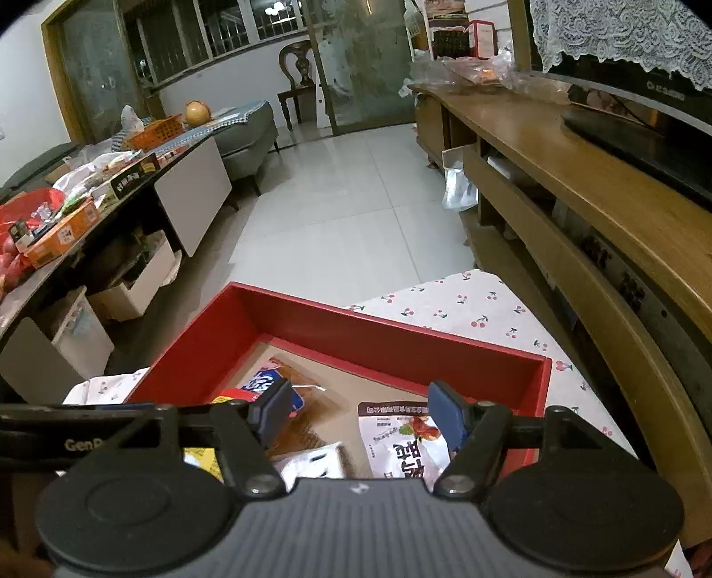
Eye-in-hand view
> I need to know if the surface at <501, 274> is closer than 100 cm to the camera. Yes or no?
Yes
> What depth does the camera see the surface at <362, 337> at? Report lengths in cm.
I'd estimate 26.4 cm.
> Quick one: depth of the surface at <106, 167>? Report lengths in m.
The depth is 0.747 m.
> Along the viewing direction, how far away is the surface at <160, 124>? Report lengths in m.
The camera is 1.252 m from the surface at <160, 124>.
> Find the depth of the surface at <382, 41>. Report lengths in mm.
About 1884 mm from the camera.
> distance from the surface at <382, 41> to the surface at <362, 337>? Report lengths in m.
Looks like 2.597 m.
